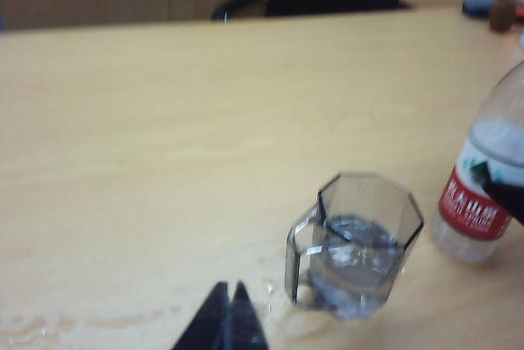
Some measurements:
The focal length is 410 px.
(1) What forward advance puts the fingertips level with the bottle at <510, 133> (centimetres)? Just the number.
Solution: 23.9
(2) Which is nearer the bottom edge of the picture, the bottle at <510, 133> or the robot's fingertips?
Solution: the robot's fingertips
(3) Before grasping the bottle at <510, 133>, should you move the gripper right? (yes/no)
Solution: yes
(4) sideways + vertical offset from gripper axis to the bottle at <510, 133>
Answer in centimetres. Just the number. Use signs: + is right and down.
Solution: [20.7, 8.6]
